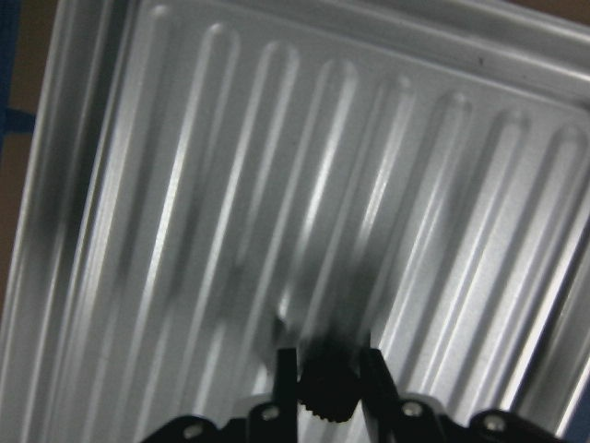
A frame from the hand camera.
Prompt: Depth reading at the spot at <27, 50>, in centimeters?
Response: Approx. 14.8cm

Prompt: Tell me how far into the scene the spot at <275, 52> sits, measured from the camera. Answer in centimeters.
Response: Approx. 14.3cm

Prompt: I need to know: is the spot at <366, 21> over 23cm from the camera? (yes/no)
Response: No

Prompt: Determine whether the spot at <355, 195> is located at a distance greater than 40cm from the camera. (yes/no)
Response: No

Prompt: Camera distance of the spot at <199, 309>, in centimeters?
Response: Approx. 15.8cm

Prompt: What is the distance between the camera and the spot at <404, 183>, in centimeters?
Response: Approx. 14.7cm

